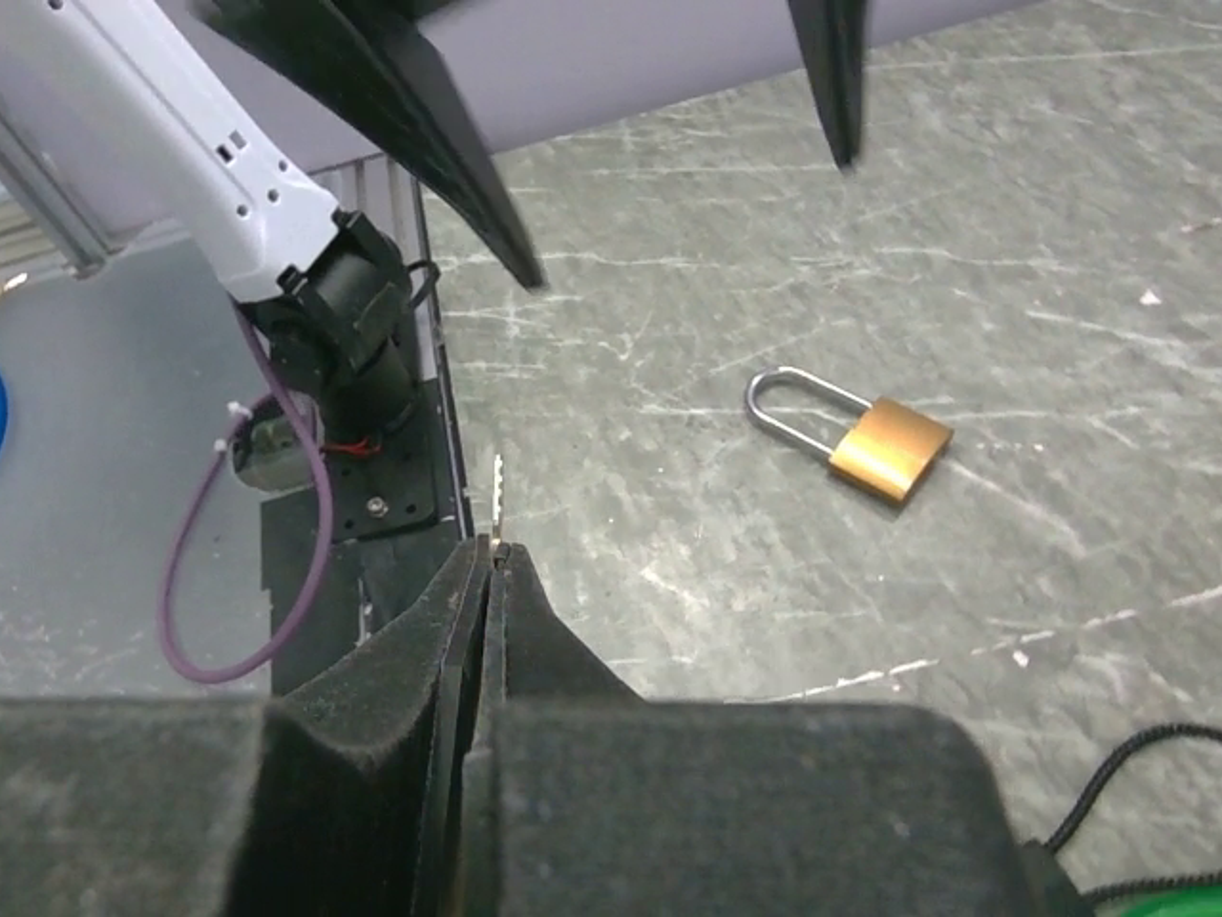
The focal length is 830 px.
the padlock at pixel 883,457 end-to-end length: 0.116 m
